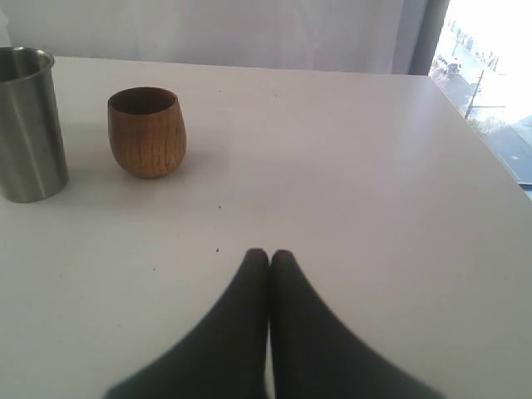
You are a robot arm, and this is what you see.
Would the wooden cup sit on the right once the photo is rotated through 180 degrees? Yes
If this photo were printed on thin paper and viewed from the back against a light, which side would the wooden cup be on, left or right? Right
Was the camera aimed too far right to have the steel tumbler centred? Yes
